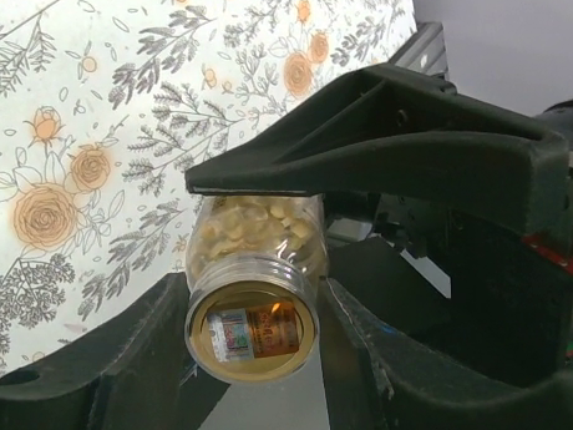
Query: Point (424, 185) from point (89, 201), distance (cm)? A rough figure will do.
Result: Approximately 24 cm.
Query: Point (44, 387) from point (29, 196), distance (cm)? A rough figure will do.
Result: Approximately 25 cm.
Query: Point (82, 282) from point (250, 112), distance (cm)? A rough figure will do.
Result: Approximately 19 cm.
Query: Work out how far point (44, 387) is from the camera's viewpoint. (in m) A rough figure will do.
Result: I'd say 0.06 m.
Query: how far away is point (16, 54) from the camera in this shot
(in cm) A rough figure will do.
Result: Maybe 26 cm.
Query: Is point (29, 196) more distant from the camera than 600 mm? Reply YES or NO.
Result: NO
